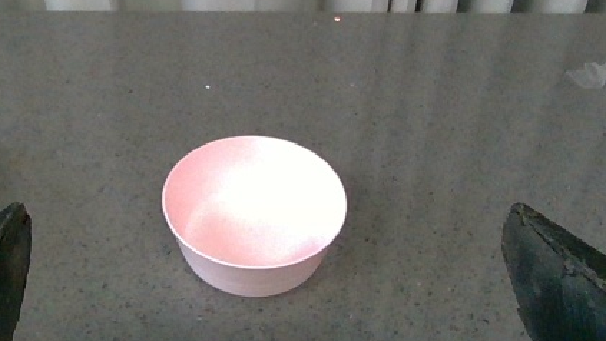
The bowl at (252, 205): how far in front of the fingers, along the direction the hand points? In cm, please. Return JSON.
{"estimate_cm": 25.1}
